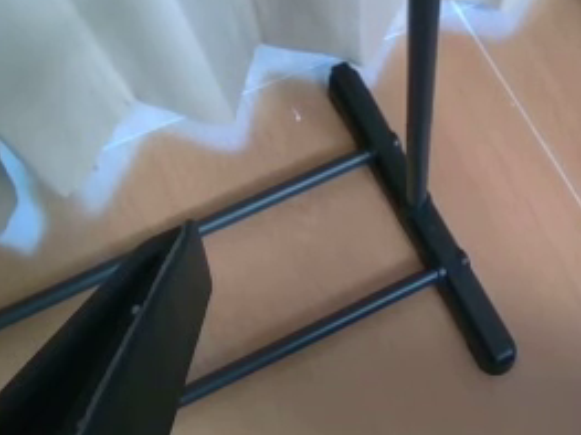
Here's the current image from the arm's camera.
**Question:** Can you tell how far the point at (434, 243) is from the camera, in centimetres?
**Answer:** 77.4 cm

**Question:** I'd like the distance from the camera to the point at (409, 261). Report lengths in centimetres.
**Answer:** 80.4 cm

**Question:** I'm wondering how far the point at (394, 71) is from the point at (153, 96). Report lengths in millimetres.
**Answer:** 286 mm

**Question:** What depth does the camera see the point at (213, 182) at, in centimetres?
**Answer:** 88.8 cm

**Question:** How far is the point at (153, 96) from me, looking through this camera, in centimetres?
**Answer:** 86.0 cm

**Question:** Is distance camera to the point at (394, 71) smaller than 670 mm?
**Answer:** No

